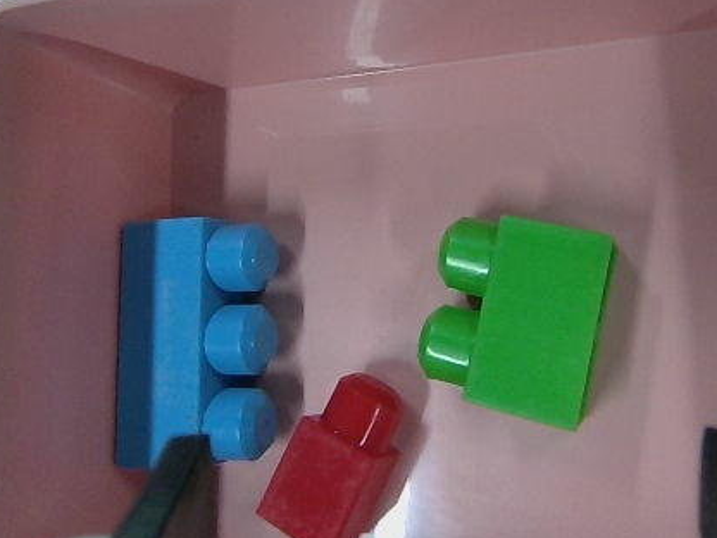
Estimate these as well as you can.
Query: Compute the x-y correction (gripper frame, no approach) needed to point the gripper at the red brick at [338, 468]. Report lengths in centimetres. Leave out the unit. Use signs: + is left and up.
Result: 3.1, -6.3
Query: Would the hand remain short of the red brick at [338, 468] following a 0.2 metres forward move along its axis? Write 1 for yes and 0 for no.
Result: 0
